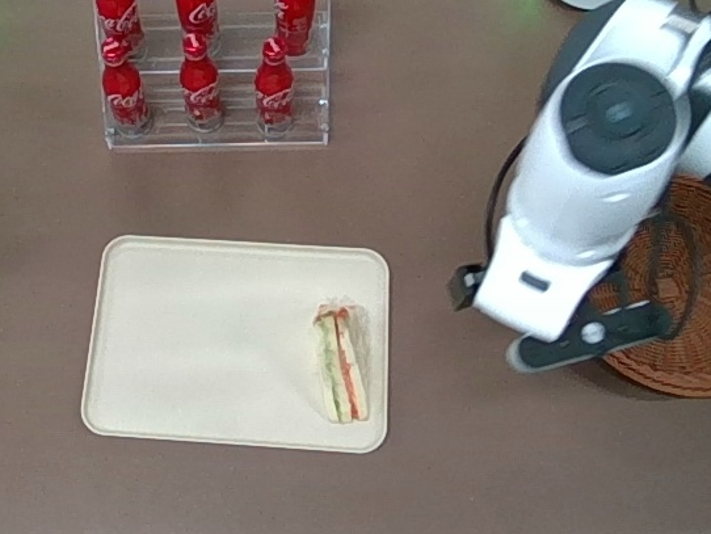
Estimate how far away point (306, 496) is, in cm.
101.5
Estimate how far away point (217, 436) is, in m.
1.044
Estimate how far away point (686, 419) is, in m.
1.029
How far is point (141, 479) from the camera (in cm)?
103.1
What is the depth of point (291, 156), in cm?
118.5
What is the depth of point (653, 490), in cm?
100.2
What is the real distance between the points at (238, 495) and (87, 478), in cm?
18.3
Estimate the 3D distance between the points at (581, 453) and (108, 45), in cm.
75.1
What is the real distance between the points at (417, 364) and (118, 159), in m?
0.491
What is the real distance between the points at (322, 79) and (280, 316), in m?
0.353
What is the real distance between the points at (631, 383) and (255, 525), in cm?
48.9
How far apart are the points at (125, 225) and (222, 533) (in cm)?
42.0
